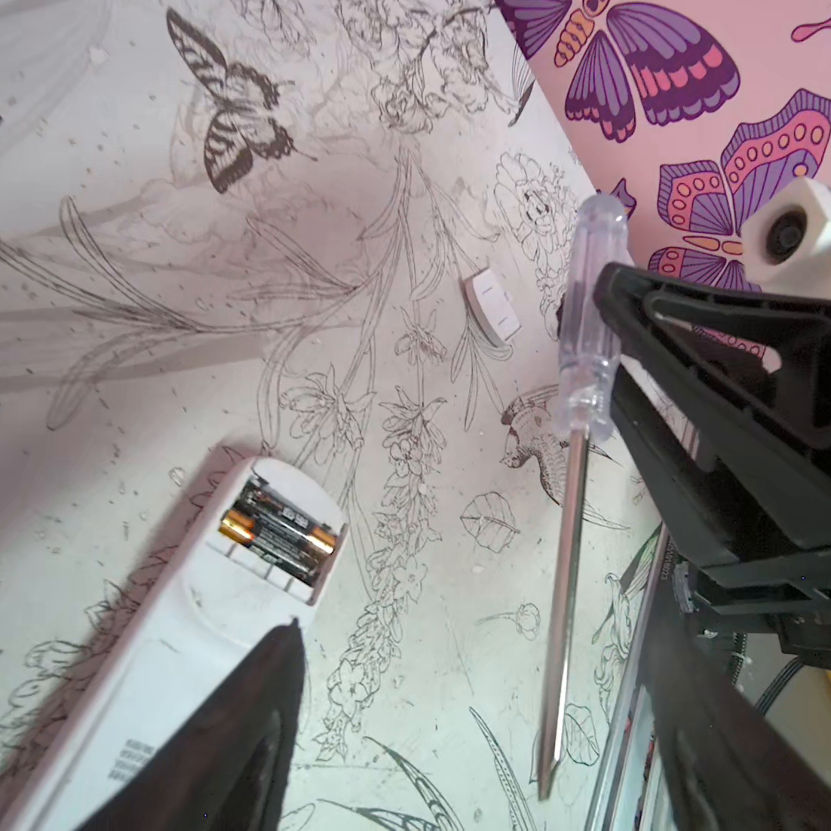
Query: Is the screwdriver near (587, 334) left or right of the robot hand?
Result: Pretty sure it's right.
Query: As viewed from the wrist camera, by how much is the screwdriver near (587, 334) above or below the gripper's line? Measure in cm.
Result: Target offset 3.3 cm up.
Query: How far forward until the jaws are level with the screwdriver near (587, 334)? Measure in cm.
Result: That'd be 6.7 cm.
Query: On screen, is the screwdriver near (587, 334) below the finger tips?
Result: No.
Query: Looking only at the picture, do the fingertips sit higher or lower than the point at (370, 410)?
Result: The fingertips are lower in the picture.
